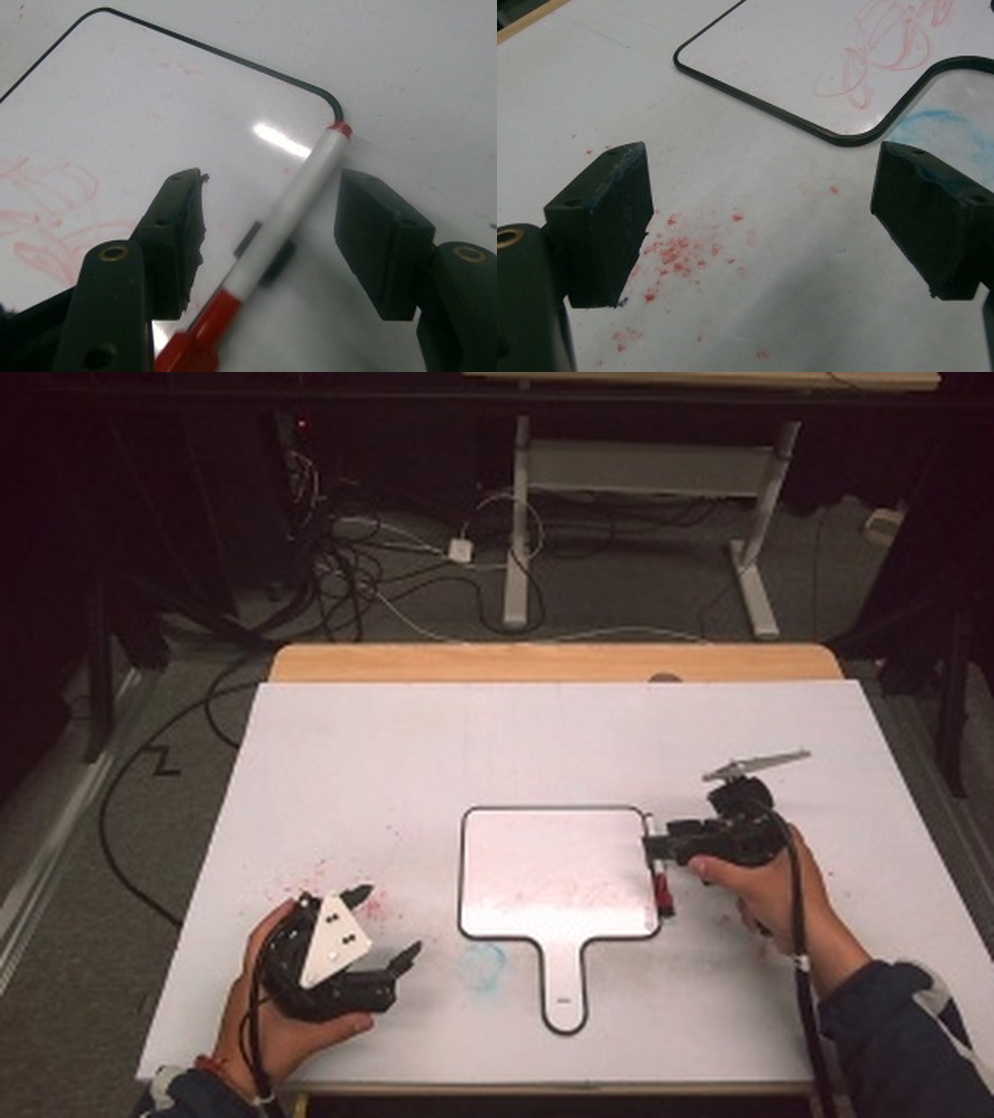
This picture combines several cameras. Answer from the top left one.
more distant of the red cap at (x=218, y=320) / the small handled whiteboard at (x=109, y=101): The small handled whiteboard.
range the spot at pixel (x=225, y=93) to the spot at pixel (x=0, y=90): 17.1 centimetres.
camera range to the spot at pixel (x=86, y=109): 19.1 centimetres.
closest to lens, the spot at pixel (x=0, y=90) or the spot at pixel (x=74, y=136): The spot at pixel (x=74, y=136).
range to the spot at pixel (x=364, y=97): 15.0 centimetres.
depth of the spot at pixel (x=225, y=93): 16.8 centimetres.
